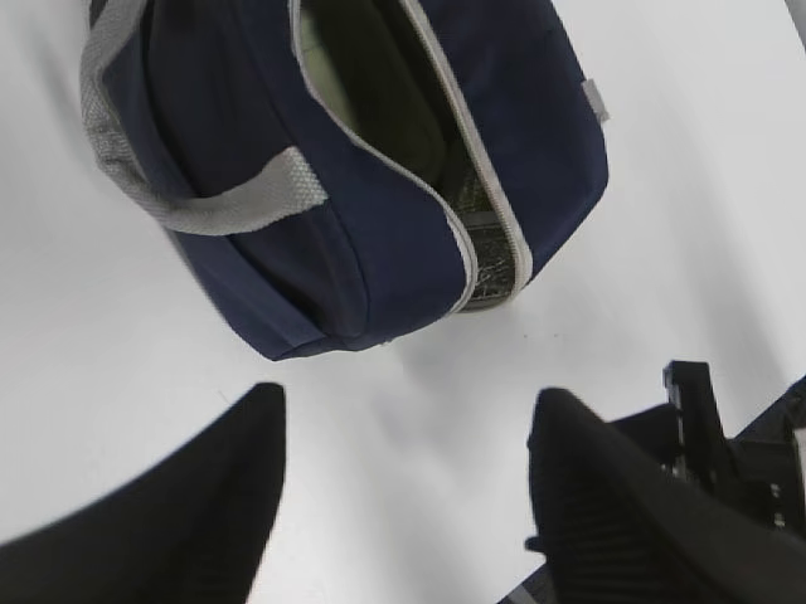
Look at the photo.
### Tell me which is closer to the gripper: the navy fabric @ 508,49 or the bag @ 365,170.
a) the bag
b) the navy fabric
a)

